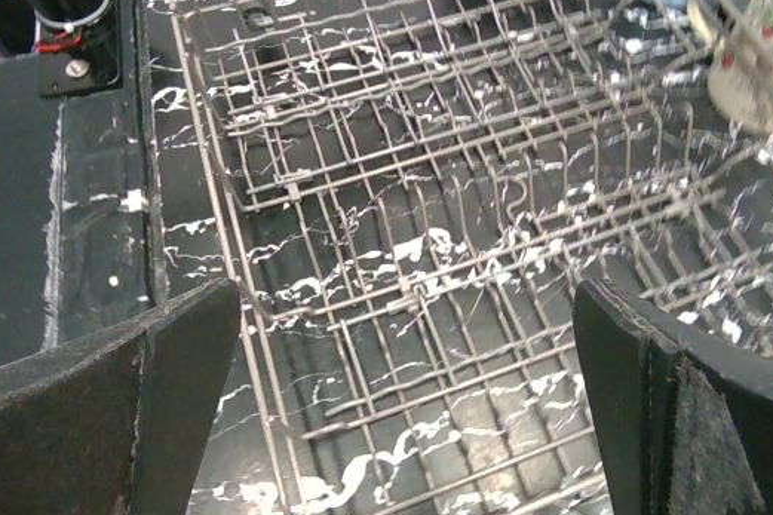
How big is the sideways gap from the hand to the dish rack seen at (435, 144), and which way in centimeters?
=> 1.0 cm right
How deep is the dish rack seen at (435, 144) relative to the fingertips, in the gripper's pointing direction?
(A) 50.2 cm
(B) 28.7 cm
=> (B) 28.7 cm
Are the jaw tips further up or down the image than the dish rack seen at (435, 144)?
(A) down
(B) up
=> (A) down
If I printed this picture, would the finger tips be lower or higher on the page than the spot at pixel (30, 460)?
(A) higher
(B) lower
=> (A) higher
